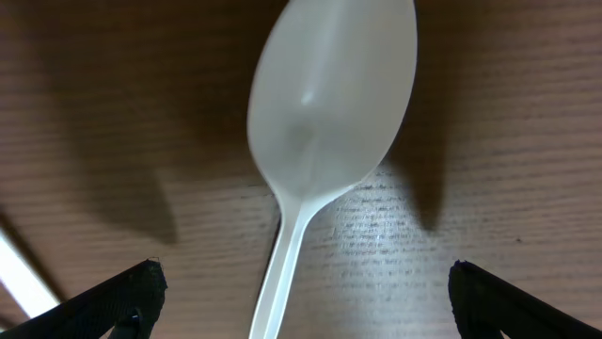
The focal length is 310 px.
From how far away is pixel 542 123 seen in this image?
0.293 feet

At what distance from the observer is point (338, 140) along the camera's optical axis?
80 millimetres

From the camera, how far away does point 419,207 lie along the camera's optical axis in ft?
0.33

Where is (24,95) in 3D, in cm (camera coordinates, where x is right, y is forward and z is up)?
(-7.6, 8.3, 2.0)

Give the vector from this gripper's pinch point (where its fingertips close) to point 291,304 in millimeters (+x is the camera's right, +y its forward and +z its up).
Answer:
(-4, 27, -20)

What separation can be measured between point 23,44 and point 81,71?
14 mm

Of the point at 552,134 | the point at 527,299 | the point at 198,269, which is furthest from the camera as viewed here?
the point at 198,269

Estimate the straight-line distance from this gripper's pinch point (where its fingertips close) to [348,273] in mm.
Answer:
27

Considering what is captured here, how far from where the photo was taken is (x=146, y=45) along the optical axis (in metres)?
0.08

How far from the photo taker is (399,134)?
0.295 ft

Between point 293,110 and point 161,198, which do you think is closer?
point 293,110

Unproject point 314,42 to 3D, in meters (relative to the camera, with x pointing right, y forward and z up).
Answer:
(0.002, 0.068, 0.028)

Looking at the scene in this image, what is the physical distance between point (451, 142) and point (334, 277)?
0.06 metres

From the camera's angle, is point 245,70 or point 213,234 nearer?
point 245,70

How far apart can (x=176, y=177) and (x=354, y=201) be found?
0.06 m

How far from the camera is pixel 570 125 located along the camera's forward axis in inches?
3.53

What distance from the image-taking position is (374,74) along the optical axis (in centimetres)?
7.1

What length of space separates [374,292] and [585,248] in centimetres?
7.9

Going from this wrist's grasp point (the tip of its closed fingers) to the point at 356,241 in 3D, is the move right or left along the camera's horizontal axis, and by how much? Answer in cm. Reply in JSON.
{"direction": "right", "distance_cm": 2.0}

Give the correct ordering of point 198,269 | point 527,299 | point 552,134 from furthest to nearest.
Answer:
point 198,269 > point 552,134 > point 527,299

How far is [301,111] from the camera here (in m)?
0.08

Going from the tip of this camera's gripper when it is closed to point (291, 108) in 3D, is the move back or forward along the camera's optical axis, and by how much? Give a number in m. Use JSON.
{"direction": "back", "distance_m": 0.019}

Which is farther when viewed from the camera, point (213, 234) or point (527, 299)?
point (213, 234)

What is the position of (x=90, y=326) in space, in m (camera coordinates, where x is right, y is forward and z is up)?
(-0.047, 0.067, -0.034)

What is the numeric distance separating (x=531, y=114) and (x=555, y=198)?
34 mm

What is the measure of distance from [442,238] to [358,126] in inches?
2.30

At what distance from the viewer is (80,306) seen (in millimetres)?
65
